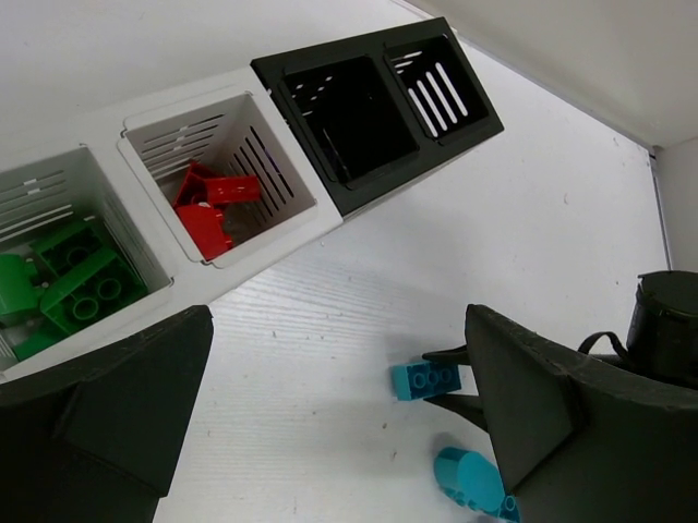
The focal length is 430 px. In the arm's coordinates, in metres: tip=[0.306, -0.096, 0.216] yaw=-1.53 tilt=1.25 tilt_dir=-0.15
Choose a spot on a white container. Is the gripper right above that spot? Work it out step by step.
White container: at (274, 243)
Where the gripper would land: (210, 362)
Error right in the image ≈ 0.002 m
Error up in the image ≈ 0.052 m
Image right, in the arm's axes = (cos(yaw), sin(yaw)) = (cos(-1.53), sin(-1.53)) = (0.041, -0.999)
Image up, in the arm's axes = (-sin(yaw), cos(yaw)) = (0.999, 0.041)
Move = error right × image right + error up × image up = 0.002 × (0.041, -0.999) + 0.052 × (0.999, 0.041) = (0.052, 0.000) m
New position = tip + move = (0.306, -0.096) + (0.052, 0.000) = (0.358, -0.096) m
Length of the move = √(0.052² + 0.000²) = 0.052 m
Lined up (within 0.02 m)? 0.052 ≥ 0.02, so no
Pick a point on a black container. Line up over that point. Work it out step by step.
Black container: at (425, 168)
Where the gripper would land: (210, 362)
Error right in the image ≈ 0.108 m
Error up in the image ≈ 0.127 m
Image right, in the arm's axes = (cos(yaw), sin(yaw)) = (cos(-1.53), sin(-1.53)) = (0.041, -0.999)
Image up, in the arm's axes = (-sin(yaw), cos(yaw)) = (0.999, 0.041)
Move = error right × image right + error up × image up = 0.108 × (0.041, -0.999) + 0.127 × (0.999, 0.041) = (0.131, -0.103) m
New position = tip + move = (0.306, -0.096) + (0.131, -0.103) = (0.437, -0.199) m
Length of the move = √(0.131² + (-0.103)²) = 0.167 m
Lined up before the move (within 0.02 m)? 0.167 ≥ 0.02, so no
